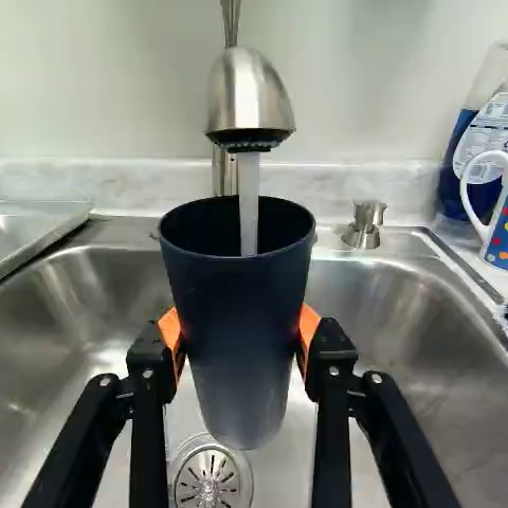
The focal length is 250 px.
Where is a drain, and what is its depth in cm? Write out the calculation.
Location: (210, 483)
Endpoints: (174, 469), (251, 469)
Size in the image = 251 - 174 = 77 px
Actual size: about 10.2 cm
Depth = focal length * actual size / size in the image = 250 * 10.2 / 77 = 33.1 cm
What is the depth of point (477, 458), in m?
0.213
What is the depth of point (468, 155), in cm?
32.8
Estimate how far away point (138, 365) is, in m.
0.121
